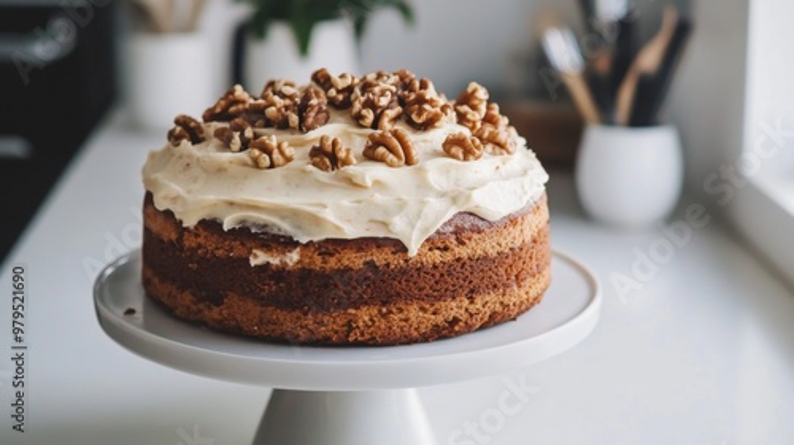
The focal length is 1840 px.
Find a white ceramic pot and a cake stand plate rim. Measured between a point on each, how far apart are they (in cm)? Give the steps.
White ceramic pot: at (289, 58), depth ≈ 189.3 cm
Cake stand plate rim: at (346, 364), depth ≈ 100.8 cm
Offset in the image plane ≈ 26.0 cm
Depth offset = 189.3 - 100.8 = 88.5 cm
Distance = √(offset in the image plane² + depth offset²) = √(26.0² + 88.5²) = 92.2 cm
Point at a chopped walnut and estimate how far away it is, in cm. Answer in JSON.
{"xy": [391, 148], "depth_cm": 105.0}
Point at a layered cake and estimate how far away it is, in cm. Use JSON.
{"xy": [345, 213], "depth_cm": 103.1}
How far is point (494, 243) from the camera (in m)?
1.063
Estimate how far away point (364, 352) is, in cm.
103.4
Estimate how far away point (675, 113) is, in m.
1.708
